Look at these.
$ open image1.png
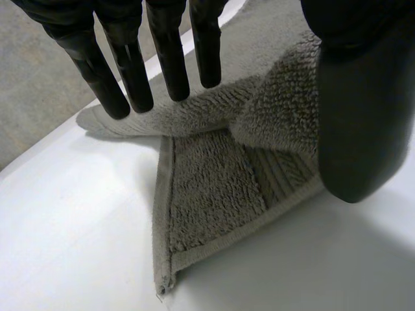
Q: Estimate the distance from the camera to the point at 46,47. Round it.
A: 57 cm.
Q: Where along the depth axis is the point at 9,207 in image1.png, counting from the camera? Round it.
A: 34 cm.
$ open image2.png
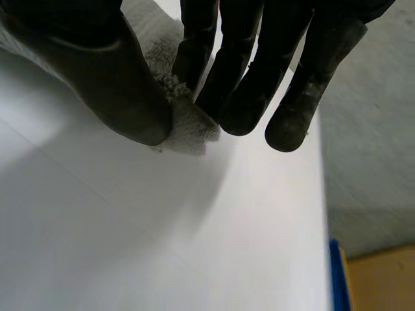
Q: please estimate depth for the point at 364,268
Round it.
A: 79 cm.
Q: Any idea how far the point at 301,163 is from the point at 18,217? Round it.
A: 32 cm.
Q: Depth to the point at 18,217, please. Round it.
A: 12 cm.
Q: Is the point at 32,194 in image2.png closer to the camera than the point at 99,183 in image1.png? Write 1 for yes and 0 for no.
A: 1
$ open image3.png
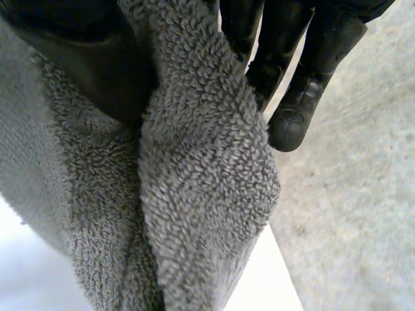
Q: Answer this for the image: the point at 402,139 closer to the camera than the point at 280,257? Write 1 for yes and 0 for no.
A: 1
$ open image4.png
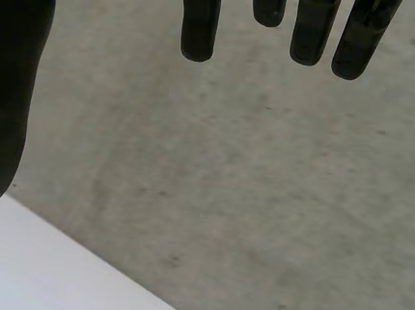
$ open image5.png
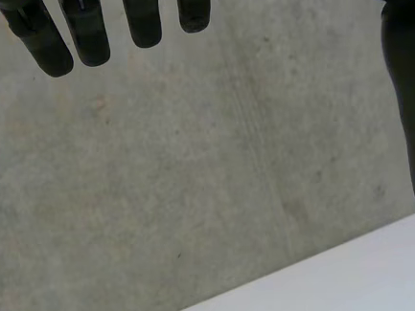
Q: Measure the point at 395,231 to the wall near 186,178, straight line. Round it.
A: 42 cm.
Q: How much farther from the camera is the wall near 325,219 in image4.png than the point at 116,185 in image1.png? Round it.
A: 41 cm.
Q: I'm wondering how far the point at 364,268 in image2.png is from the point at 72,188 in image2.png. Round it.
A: 93 cm.
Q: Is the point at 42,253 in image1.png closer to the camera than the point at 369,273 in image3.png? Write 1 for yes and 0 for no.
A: 1
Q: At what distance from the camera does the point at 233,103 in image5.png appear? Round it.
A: 70 cm.
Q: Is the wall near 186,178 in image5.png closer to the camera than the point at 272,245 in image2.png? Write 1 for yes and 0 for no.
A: 0
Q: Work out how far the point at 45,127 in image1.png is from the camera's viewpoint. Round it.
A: 63 cm.
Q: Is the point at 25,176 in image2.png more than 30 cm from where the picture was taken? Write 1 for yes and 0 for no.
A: 0
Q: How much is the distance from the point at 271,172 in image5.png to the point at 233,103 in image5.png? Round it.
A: 15 cm.
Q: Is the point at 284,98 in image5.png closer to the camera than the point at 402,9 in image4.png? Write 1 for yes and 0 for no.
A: 0
